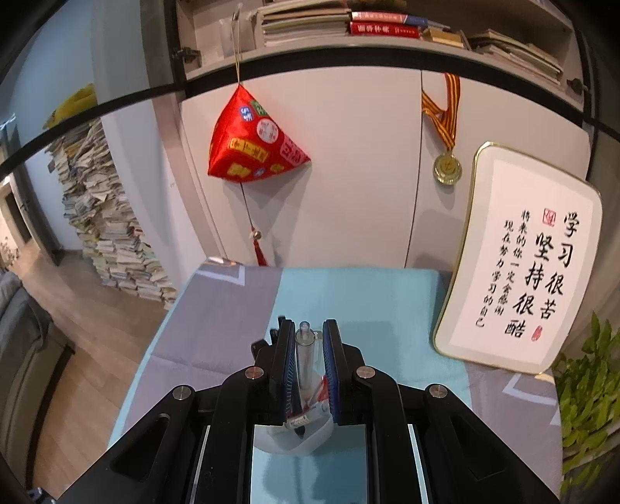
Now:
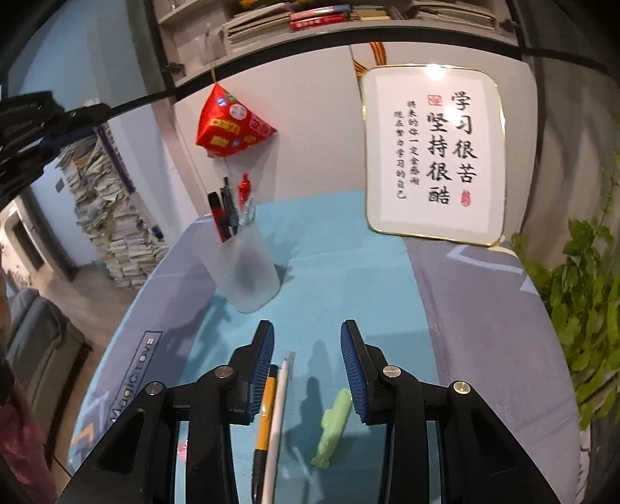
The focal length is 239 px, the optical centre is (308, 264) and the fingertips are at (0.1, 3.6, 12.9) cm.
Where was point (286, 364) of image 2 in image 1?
out of view
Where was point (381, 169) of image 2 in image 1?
[469, 289]
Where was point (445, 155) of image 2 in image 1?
[537, 288]
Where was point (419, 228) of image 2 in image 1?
[484, 357]
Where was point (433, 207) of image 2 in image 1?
[505, 340]
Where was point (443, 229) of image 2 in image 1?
[505, 360]
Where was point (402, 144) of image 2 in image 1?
[501, 266]
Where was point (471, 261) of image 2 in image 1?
[520, 394]
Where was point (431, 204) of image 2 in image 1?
[505, 336]
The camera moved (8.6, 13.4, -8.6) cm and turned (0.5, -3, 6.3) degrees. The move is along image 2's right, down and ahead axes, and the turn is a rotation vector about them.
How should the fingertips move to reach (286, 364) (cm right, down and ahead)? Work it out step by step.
In image 1: out of view, so can't triangulate
Estimated depth: about 20.3 cm
Right of the camera: about -1.9 cm
Down from the camera: about 9.0 cm
Offset = (right, down, depth) - fingertips = (-1.9, 9.0, 20.3) - (0.1, 3.6, 12.9) = (-2.0, 5.4, 7.4) cm
Is that point where the fingertips would close? no
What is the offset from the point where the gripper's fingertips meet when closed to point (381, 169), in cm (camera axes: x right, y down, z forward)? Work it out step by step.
In image 1: (469, 289)
Lens distortion: too large to triangulate
Estimated depth: about 28.7 cm
Right of the camera: about 9.6 cm
Down from the camera: about -12.5 cm
Offset = (right, down, depth) - fingertips = (9.6, -12.5, 28.7) - (0.1, 3.6, 12.9) = (9.5, -16.1, 15.8) cm
Is that point where the fingertips would close? no
